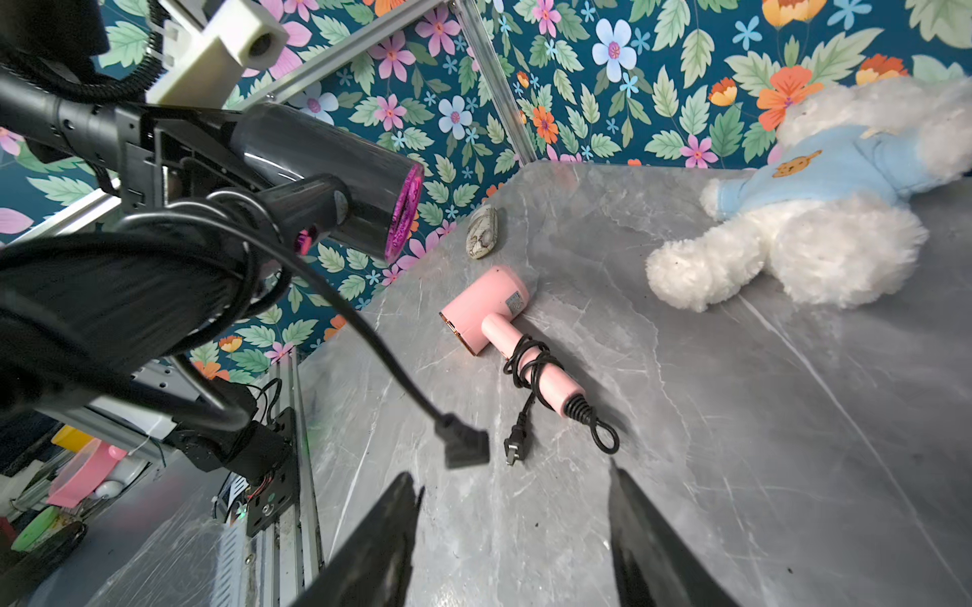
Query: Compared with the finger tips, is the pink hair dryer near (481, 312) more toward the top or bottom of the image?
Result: The pink hair dryer near (481, 312) is closer to the top edge than the finger tips.
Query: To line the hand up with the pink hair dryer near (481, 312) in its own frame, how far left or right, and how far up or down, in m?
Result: The in-plane displacement from the gripper axis to the pink hair dryer near (481, 312) amounts to 0.030 m to the left and 0.134 m down.
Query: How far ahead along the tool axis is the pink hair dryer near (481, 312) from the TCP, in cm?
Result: The pink hair dryer near (481, 312) is 33.4 cm ahead.
